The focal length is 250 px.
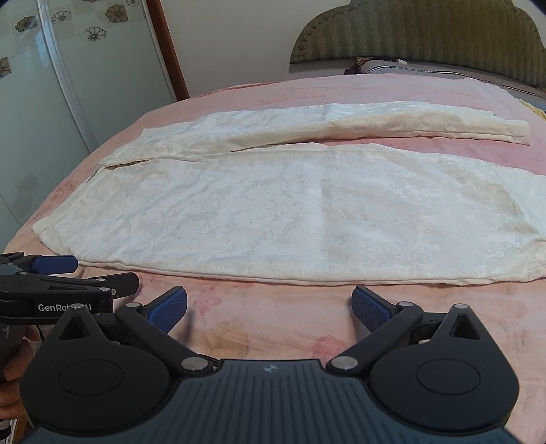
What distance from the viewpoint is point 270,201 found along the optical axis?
24.8 centimetres

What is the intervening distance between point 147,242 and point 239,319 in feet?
0.445

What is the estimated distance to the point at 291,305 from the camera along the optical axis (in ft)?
0.548

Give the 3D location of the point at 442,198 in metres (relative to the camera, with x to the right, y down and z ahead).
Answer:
(0.161, -0.032, 0.205)

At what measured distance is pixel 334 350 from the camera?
137mm

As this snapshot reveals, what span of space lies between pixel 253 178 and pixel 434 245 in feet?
0.641

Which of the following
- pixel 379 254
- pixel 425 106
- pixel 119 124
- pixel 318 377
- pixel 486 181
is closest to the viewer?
pixel 318 377

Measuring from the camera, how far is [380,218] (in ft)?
0.674

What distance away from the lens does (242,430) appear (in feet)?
0.121

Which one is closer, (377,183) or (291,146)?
(377,183)

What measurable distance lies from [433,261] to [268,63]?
1.531 m

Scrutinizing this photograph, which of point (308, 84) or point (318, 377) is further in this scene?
point (308, 84)

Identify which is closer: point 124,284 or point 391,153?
point 124,284

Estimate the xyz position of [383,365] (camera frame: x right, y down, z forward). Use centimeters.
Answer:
(2.8, 3.4, 5.5)

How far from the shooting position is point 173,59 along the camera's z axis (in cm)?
133.2

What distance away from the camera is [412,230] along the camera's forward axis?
0.620 ft

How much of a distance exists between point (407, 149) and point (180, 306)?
30.7 centimetres

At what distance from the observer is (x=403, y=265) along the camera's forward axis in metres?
0.168

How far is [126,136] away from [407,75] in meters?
0.838

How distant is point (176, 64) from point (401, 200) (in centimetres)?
175.5

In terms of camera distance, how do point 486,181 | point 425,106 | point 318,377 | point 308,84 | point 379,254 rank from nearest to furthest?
point 318,377, point 379,254, point 486,181, point 425,106, point 308,84

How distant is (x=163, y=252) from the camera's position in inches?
8.77

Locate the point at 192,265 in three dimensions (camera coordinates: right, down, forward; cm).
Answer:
(-6.6, 2.7, 20.4)
